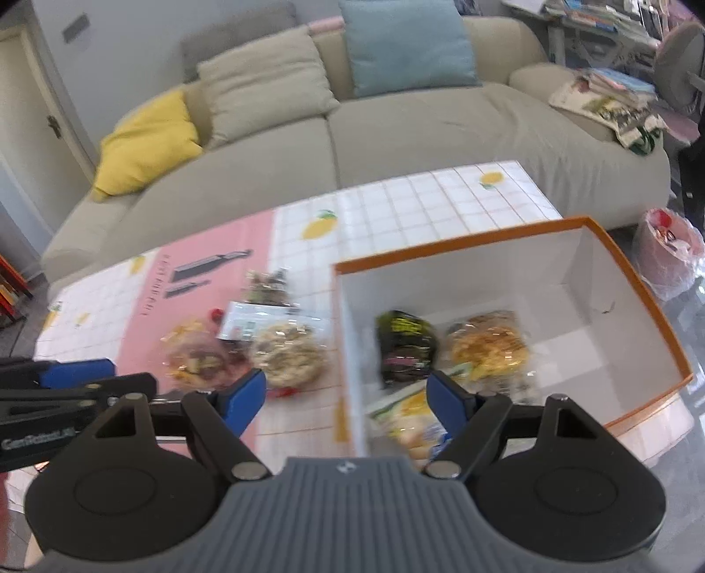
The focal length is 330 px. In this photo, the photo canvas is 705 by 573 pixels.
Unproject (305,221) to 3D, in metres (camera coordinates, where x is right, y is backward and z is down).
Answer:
(-0.078, -0.585, -0.138)

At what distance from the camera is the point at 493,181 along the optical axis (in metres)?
0.551

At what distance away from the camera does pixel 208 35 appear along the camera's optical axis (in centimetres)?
93.0

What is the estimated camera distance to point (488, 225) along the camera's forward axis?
47.7cm

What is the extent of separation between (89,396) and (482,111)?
95.6 cm

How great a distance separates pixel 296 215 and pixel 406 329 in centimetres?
34.8

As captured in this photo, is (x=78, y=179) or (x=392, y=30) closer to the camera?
(x=392, y=30)

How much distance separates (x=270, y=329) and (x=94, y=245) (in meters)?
0.830

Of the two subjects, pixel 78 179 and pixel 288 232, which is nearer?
pixel 288 232

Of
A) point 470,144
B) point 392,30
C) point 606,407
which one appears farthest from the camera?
point 392,30

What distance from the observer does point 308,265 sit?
1.657 feet

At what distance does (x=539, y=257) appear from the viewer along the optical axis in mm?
331

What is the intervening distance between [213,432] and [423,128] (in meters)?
0.823

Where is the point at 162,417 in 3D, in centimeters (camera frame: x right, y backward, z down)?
(-5.0, -7.5, 3.2)

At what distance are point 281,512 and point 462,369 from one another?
27.7cm

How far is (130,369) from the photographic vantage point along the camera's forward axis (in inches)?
17.58

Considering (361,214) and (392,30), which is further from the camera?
(392,30)

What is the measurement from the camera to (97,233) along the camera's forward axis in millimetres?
814

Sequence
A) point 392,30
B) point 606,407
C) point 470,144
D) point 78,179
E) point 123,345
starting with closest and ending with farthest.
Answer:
point 606,407
point 123,345
point 470,144
point 392,30
point 78,179

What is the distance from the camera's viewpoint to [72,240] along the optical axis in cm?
77.3

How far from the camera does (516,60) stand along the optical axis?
0.953 meters

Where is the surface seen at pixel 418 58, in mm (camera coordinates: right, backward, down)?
(237, -883, -807)

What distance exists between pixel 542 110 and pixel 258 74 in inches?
35.95
